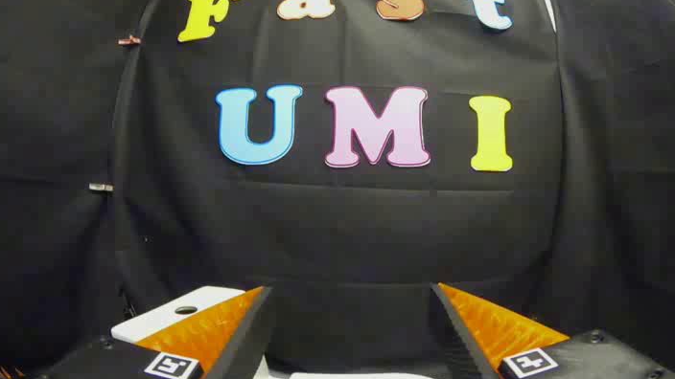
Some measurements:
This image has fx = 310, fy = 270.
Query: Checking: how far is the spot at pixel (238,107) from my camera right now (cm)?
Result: 105.0cm
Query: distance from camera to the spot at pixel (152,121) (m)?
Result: 1.059m
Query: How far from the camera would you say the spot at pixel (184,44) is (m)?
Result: 1.110m
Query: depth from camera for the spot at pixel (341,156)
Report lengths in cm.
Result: 101.2cm
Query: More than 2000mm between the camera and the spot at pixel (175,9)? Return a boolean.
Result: false
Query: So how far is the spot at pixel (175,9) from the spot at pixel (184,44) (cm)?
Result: 32.9cm
